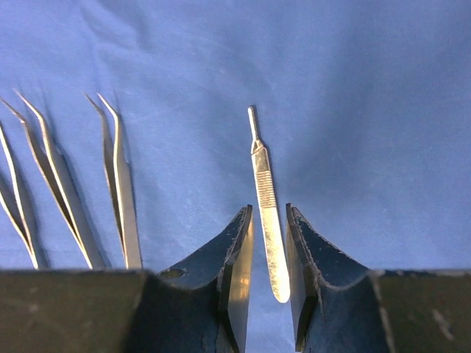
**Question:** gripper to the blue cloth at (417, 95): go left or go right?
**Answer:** right

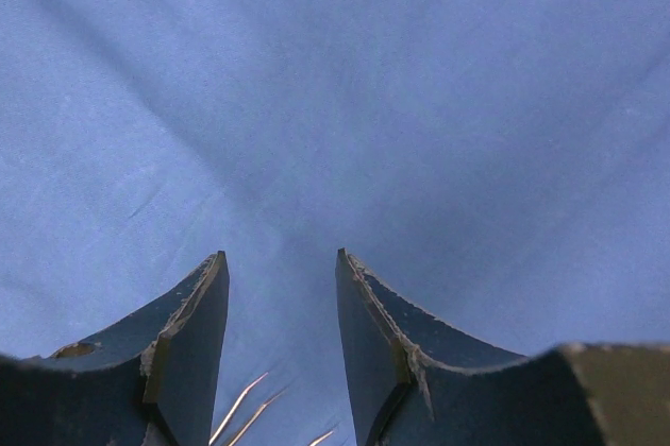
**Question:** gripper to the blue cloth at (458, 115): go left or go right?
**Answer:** right

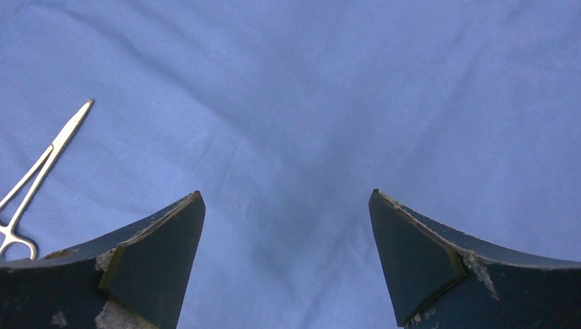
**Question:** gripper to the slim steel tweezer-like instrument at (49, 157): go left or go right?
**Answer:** left

